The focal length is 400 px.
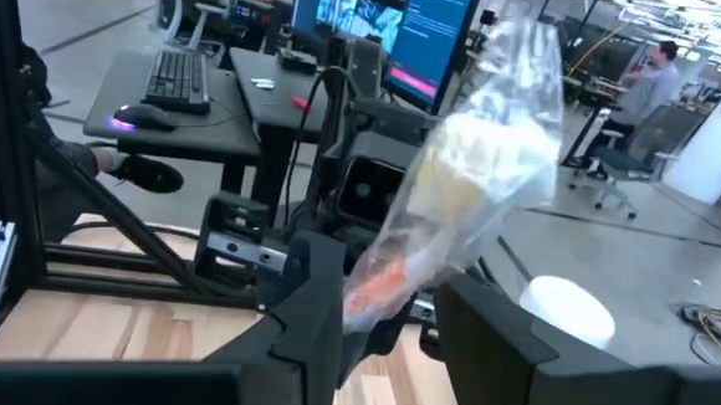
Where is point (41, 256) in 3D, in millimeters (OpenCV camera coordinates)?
(-414, 70, 508)

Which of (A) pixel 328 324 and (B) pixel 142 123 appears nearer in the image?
(A) pixel 328 324

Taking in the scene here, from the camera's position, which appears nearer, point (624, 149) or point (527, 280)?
point (527, 280)

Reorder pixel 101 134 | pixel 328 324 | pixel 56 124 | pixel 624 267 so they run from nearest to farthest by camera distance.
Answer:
pixel 328 324, pixel 101 134, pixel 56 124, pixel 624 267

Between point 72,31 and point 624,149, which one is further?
point 624,149

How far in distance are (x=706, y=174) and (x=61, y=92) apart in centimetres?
679.3

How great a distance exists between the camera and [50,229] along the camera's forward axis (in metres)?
0.577

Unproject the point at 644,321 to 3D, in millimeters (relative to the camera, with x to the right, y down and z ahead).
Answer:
(1842, 772, 2624)

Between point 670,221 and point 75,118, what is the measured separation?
5.660m

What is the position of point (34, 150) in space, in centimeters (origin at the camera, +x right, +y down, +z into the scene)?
(-35.7, -5.6, 43.0)

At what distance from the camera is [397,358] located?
2.015ft

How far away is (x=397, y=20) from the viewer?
905mm

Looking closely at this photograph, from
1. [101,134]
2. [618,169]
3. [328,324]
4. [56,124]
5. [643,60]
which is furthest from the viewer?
[643,60]

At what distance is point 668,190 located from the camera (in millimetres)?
5360

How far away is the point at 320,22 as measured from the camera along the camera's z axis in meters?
1.156

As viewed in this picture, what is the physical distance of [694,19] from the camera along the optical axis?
179.53 inches

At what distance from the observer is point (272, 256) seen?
0.769 ft

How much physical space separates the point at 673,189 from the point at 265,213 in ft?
21.954

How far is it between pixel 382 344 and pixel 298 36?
121.1 cm

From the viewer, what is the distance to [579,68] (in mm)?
4417

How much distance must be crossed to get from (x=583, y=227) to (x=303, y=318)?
4.153 m

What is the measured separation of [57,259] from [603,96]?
5.051 metres

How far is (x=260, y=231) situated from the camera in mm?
245
